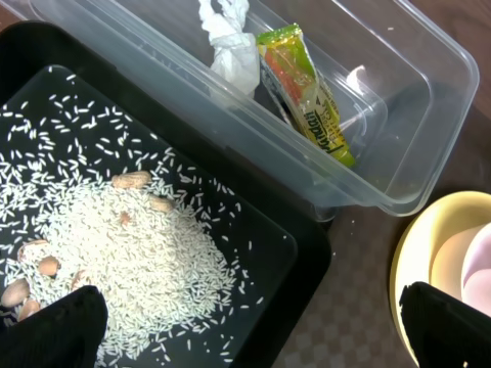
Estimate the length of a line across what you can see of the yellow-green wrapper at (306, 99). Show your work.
True size ≈ 3.9 cm
Edges: (288, 109), (328, 89)
Size in pixels = √((328 − 288)² + (109 − 89)²) = 45 px
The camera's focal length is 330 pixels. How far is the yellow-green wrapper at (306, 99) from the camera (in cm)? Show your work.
Depth = focal length × true size ÷ size in pixels = 330 × 3.9 ÷ 45 = 28.6 cm
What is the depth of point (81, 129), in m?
0.247
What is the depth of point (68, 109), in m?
0.247
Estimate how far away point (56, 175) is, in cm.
23.7
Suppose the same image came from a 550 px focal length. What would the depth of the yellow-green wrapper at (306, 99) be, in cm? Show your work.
Depth = focal length × true size ÷ size in pixels = 550 × 3.9 ÷ 45 = 47.7 cm
